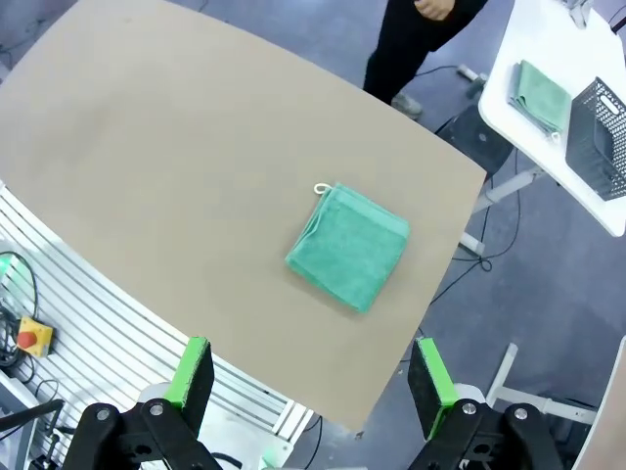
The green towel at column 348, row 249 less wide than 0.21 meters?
yes
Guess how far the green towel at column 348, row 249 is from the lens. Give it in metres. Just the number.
0.605
